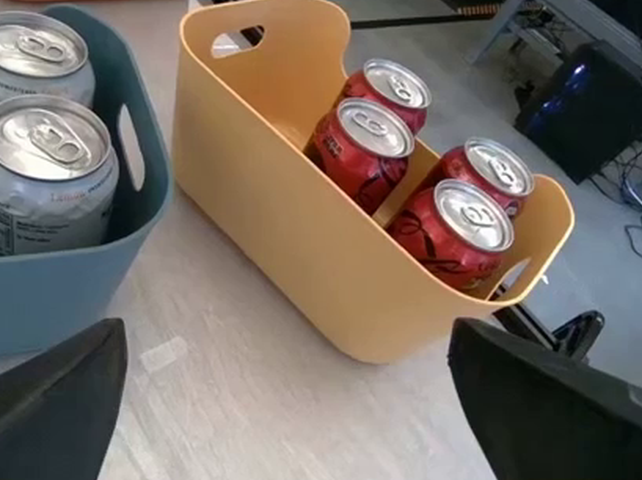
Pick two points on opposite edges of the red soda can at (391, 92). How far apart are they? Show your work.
Actual size ~ 5.9 cm
Edge pixels: (350, 76), (427, 107)
Size in the image = sqrt((427 - 350)**2 + (107 - 76)**2) = 83 px
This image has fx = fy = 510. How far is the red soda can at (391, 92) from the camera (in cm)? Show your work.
Depth = focal length * actual size / size in the image = 510 * 5.9 / 83 = 36.3 cm
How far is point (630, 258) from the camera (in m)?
2.39
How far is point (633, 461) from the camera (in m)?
0.07
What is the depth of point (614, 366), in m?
1.89
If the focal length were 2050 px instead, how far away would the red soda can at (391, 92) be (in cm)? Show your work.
Depth = focal length * actual size / size in the image = 2050 * 5.9 / 83 = 145.7 cm
